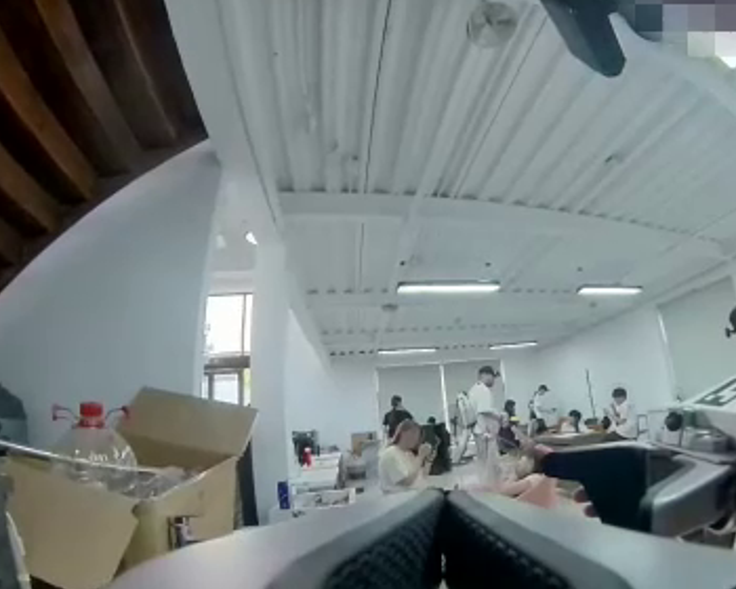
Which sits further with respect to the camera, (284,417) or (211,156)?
(284,417)

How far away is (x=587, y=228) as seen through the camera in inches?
105.79

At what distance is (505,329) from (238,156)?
4301mm

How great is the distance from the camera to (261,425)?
211.9 centimetres

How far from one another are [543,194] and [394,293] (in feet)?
7.34

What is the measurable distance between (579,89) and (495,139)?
25.24 inches

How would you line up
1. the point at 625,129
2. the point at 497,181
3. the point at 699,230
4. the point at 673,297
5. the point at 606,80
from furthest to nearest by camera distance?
the point at 673,297 → the point at 699,230 → the point at 497,181 → the point at 625,129 → the point at 606,80

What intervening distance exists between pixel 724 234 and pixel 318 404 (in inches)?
274.07

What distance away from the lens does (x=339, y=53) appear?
1.48m

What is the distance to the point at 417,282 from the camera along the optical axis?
3491 millimetres

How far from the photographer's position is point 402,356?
5.20 metres

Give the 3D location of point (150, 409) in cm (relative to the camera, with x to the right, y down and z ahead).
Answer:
(-97.4, 46.6, 125.6)

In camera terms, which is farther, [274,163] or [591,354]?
[591,354]

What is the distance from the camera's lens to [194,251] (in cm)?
165.0

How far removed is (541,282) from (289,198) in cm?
360.7

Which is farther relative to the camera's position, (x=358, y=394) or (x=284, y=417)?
(x=358, y=394)

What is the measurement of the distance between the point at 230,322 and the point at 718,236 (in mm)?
8040

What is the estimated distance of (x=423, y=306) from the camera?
4497 mm

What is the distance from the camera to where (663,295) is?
12.529 feet

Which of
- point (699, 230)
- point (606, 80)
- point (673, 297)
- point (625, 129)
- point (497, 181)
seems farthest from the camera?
point (673, 297)

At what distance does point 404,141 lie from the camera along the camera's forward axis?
2.07 m

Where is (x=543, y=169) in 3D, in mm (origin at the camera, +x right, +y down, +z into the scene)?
(1337, -1035, 2211)

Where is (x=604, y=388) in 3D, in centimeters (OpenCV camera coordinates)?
(374.0, 144.5, 401.9)
